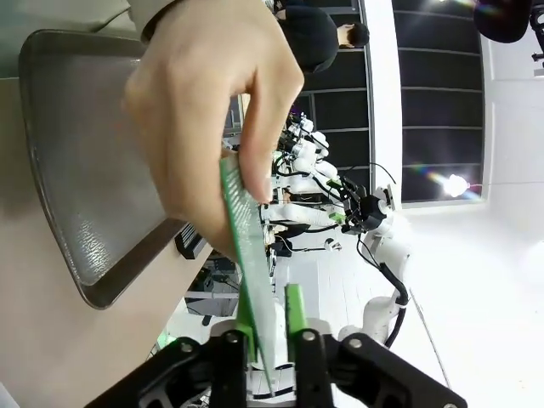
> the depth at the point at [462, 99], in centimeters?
507.1 centimeters
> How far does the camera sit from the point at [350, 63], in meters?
5.315 meters
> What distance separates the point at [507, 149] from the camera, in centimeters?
460.7 centimeters
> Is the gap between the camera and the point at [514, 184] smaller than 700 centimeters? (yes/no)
yes
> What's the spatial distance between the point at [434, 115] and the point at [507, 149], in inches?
65.0 inches
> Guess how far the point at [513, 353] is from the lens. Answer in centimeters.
251.1 centimeters
